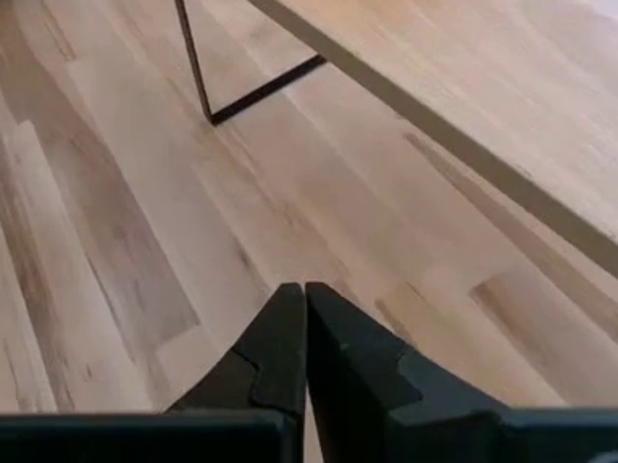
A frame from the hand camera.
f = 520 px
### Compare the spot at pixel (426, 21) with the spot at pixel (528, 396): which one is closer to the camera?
the spot at pixel (426, 21)

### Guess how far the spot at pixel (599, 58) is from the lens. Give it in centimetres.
18.3 cm

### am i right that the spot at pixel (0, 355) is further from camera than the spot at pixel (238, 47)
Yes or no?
no

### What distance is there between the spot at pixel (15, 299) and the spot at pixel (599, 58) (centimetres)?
31.5 cm

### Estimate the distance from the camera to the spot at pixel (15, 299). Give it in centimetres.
30.2 cm

